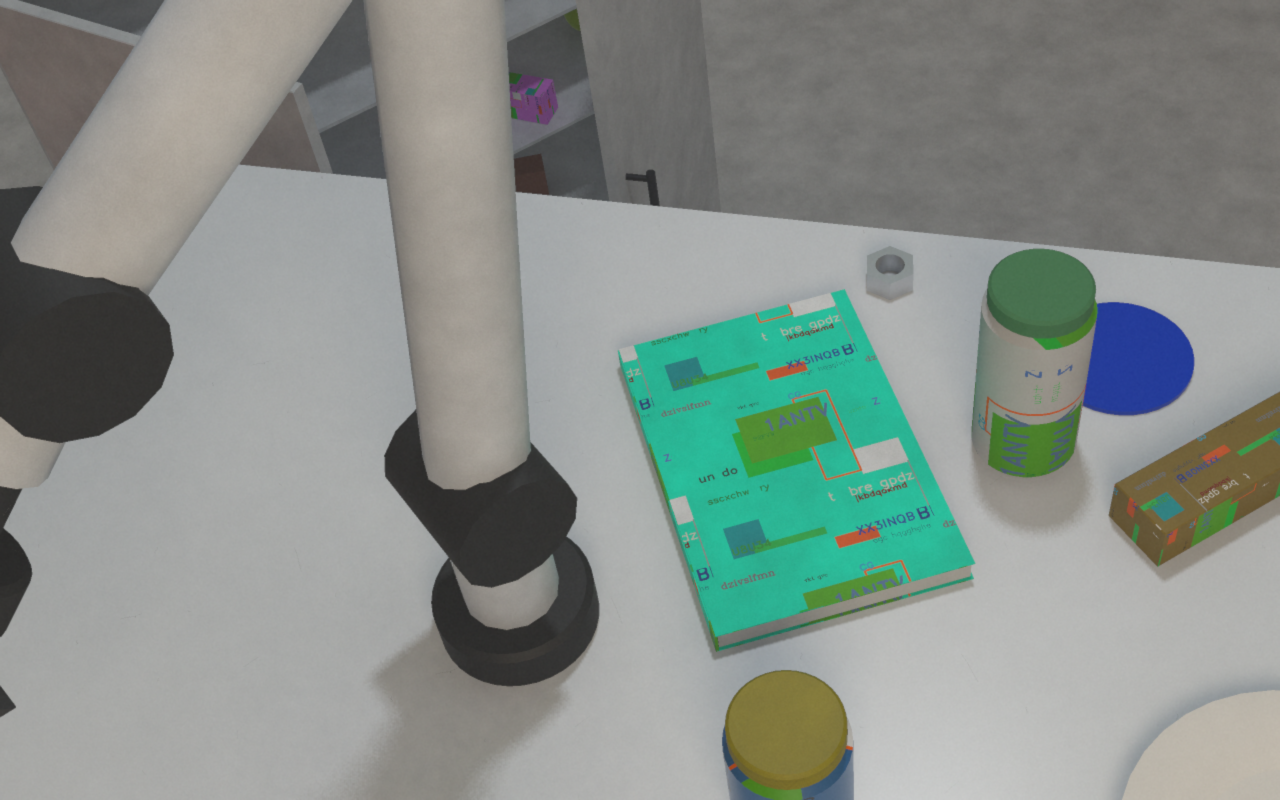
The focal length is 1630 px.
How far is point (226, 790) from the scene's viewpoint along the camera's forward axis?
0.959 meters

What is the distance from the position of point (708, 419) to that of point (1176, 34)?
1.875 meters

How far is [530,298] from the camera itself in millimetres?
1185

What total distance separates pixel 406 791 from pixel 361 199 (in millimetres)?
510

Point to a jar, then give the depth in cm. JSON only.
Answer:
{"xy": [1033, 361], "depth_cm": 94.5}

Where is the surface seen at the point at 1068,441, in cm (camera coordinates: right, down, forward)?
(26.7, 2.6, 101.6)

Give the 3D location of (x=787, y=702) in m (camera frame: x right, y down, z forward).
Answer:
(0.076, 0.156, 0.842)

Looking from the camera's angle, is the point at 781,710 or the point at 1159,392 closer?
the point at 781,710

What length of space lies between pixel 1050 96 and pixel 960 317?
1.574 metres

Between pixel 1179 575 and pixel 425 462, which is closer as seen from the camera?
pixel 425 462

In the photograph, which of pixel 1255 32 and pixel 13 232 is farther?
pixel 1255 32

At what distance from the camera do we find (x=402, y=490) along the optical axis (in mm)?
901

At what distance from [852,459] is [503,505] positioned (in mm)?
277

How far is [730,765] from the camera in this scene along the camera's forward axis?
33.23 inches

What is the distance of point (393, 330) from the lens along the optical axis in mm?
1179

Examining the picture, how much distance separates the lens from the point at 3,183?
2.725 m

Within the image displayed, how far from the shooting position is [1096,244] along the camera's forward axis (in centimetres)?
237.2

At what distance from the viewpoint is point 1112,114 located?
2.541 m
